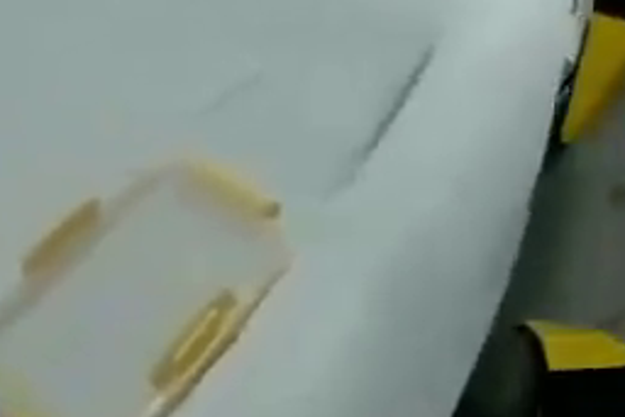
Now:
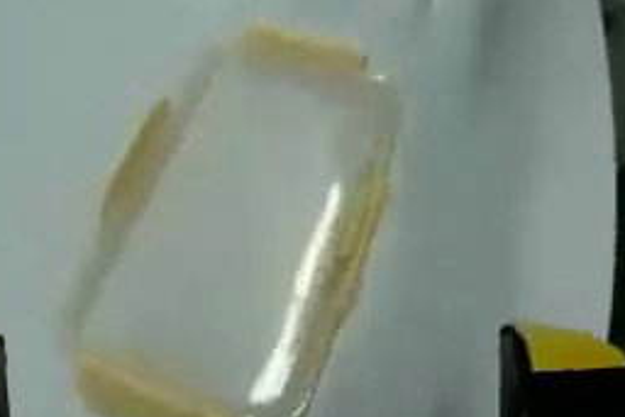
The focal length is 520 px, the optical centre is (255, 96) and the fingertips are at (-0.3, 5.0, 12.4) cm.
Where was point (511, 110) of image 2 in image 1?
[394, 286]
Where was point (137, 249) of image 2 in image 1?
[46, 307]
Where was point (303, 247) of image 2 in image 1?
[159, 344]
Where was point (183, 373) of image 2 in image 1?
[47, 406]
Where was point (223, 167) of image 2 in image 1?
[126, 264]
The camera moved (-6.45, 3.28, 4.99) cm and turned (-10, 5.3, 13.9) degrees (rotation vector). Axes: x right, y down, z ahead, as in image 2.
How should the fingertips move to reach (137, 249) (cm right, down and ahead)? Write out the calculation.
In image 1: (46, 307)
Lens distortion: too large to triangulate
Estimated depth ≈ 21.7 cm
Right of the camera ≈ -5.1 cm
Down from the camera ≈ 6.8 cm
From the fingertips = (right, down, depth) - fingertips = (-5.1, 6.8, 21.7) - (-0.3, 5.0, 12.4) = (-4.8, 1.8, 9.3) cm
Between the fingers? no
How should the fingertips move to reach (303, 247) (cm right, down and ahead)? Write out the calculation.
In image 1: (159, 344)
Lens distortion: large, but it mostly cancels out here
With the camera's turn undone = (159, 344) rotated by (10, -5.3, -13.9) degrees = (166, 264)
Disparity in x = 166 - 303 = -137 px
Pixels from centre = 166 - 255 = -89 px
Depth = (focal length * move right - pixels from centre * move ahead) / disparity = (520 * (-6.45) - (-89) * 4.99) / (-137) = (-3354 - (-444.11)) / (-137) = -2909.89 / (-137) = 21.2 cm
Right of the camera ≈ 2.1 cm
Down from the camera ≈ 6.4 cm
From the fingertips = (right, down, depth) - fingertips = (2.1, 6.4, 21.2) - (-0.3, 5.0, 12.4) = (2.4, 1.4, 8.8) cm
Between the fingers? no
